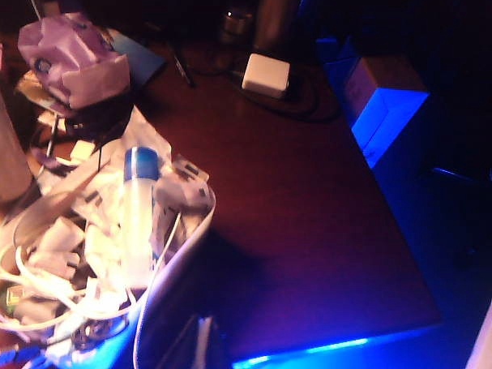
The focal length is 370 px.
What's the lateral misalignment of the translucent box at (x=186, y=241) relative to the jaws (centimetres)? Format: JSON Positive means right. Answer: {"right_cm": -5}
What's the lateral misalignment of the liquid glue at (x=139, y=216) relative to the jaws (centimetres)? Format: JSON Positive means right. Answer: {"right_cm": -10}
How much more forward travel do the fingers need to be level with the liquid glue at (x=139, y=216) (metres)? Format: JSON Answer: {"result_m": 0.26}
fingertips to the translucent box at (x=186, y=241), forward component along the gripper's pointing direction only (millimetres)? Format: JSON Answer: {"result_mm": 248}
